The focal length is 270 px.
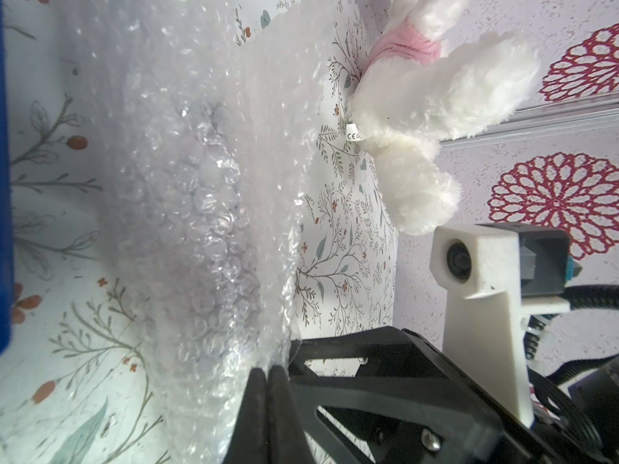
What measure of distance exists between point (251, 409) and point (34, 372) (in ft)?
0.283

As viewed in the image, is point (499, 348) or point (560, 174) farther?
point (560, 174)

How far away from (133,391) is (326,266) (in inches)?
8.27

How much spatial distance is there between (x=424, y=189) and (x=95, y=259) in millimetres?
292

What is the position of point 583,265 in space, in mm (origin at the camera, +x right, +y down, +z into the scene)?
(488, 55, 569)

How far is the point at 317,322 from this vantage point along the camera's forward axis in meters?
0.281

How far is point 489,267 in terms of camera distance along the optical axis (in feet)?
0.439

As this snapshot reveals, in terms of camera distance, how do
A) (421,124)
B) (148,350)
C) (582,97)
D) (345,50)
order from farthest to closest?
(582,97)
(345,50)
(421,124)
(148,350)

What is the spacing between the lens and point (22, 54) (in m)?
0.080

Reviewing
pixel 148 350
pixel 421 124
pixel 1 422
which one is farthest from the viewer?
pixel 421 124

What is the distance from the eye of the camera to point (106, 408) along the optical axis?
10.7cm

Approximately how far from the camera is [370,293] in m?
0.439

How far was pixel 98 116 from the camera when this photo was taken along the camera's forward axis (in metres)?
0.099

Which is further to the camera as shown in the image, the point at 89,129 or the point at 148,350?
the point at 148,350

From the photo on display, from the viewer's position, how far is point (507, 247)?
133mm

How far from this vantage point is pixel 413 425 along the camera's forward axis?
0.418 ft

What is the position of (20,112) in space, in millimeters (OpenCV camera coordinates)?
(-102, -40, 80)

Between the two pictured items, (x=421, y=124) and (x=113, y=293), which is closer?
(x=113, y=293)

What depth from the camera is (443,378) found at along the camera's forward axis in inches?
5.64

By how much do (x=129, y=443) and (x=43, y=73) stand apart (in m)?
0.154

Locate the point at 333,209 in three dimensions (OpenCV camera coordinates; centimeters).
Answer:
(2.4, -2.5, 31.5)

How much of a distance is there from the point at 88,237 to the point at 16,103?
0.165 ft

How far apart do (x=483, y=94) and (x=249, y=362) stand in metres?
0.245
